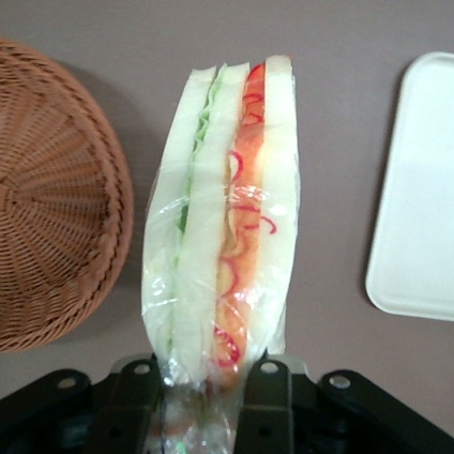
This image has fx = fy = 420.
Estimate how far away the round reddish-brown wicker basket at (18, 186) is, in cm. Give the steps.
Actual size ≈ 27.7 cm
Edges: (18, 44), (18, 349)
Size in pixels = 349 - 44 = 305 px
Depth = focal length * actual size / size in pixels = 420 * 27.7 / 305 = 38.1 cm
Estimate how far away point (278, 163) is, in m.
0.151
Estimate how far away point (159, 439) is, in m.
0.114
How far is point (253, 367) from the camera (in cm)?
11.7
